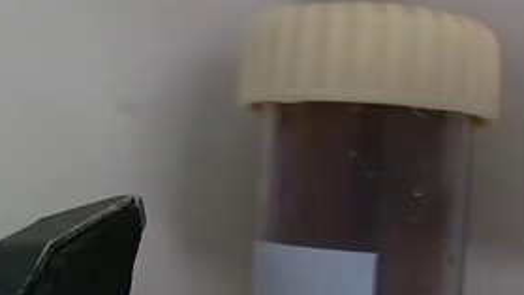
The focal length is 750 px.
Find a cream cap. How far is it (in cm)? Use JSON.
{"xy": [361, 53], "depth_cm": 9.0}
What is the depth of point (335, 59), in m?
0.09
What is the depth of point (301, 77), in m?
0.09
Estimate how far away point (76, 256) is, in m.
0.08
